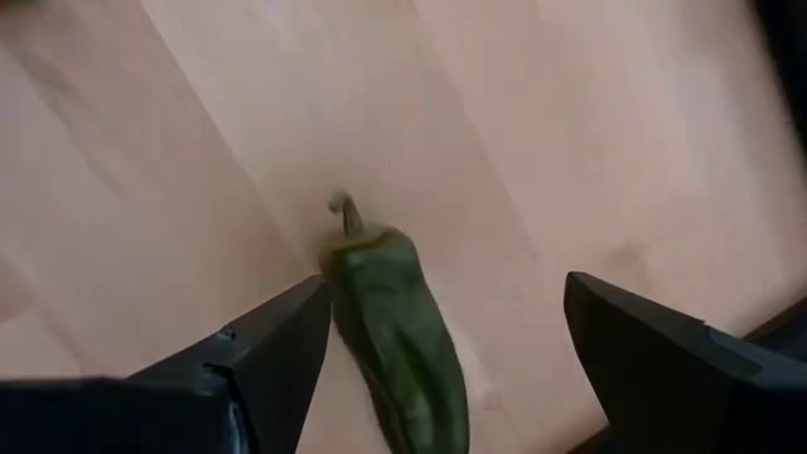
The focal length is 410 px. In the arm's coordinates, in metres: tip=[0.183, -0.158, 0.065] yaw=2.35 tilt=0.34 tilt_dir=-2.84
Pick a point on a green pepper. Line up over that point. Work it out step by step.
Green pepper: pixel (397, 334)
Where the gripper would land: (412, 270)
Gap right in the picture ≈ -0.005 m
Gap up in the picture ≈ -0.025 m
Picture right, in the arm's axes = (cos(yaw), sin(yaw)) = (cos(2.35), sin(2.35)) = (-0.703, 0.711)
Picture up, in the arm's axes = (-sin(yaw), cos(yaw)) = (-0.711, -0.703)
Move = gap right × picture right + gap up × picture up = -0.005 × (-0.703, 0.711) + (-0.025) × (-0.711, -0.703) = (0.021, 0.014) m
Target = tip + move = (0.183, -0.158) + (0.021, 0.014) = (0.204, -0.144) m
Distance to move = √(0.021² + 0.014²) = 0.025 m
Lined up already (within 0.02 m)? 0.025 ≥ 0.02, so no
